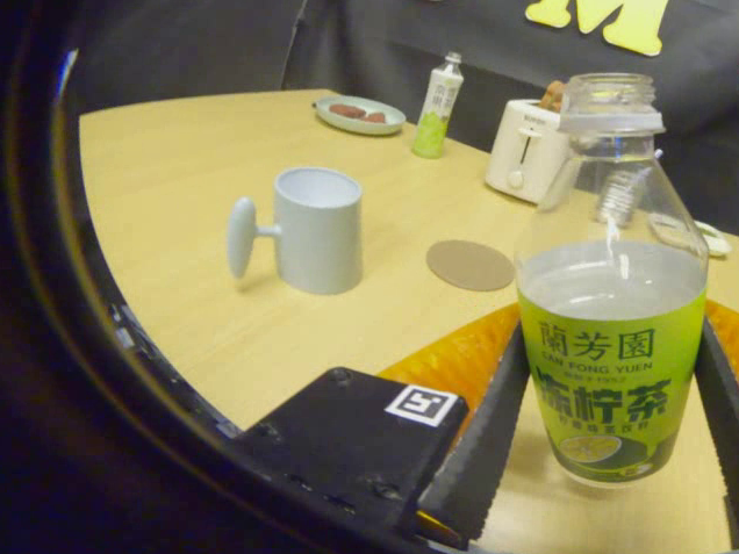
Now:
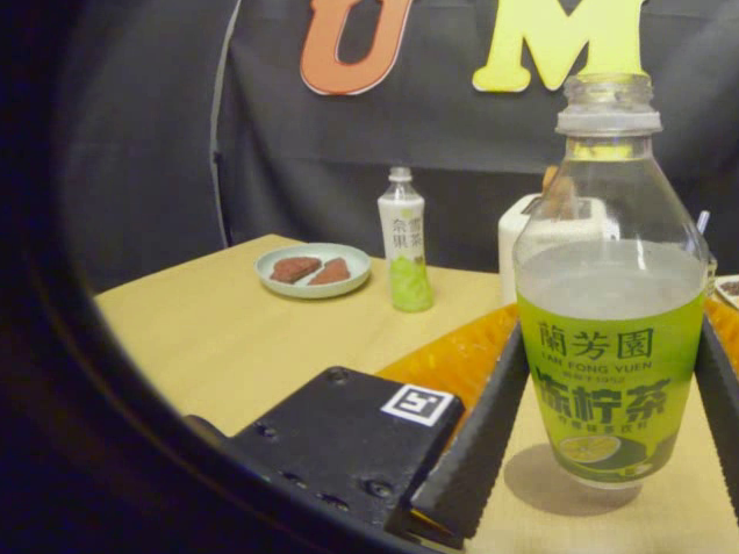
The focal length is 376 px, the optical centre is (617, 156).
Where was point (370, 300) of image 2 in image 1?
[395, 143]
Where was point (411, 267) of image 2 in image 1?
[436, 122]
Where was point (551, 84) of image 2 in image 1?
[584, 28]
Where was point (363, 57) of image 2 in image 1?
out of view
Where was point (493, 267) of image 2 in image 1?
[491, 145]
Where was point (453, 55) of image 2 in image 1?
out of view
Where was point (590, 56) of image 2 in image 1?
[620, 16]
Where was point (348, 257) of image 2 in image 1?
[388, 113]
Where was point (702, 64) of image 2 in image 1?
[707, 45]
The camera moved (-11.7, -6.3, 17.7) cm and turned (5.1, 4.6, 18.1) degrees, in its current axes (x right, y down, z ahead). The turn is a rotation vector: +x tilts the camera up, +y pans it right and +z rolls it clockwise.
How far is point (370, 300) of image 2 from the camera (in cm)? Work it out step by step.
Match in image 1: (395, 143)
Lens distortion: too large to triangulate
Depth ≈ 41.8 cm
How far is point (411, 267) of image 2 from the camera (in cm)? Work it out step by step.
Match in image 1: (436, 122)
Lens distortion: too large to triangulate
Depth ≈ 41.5 cm
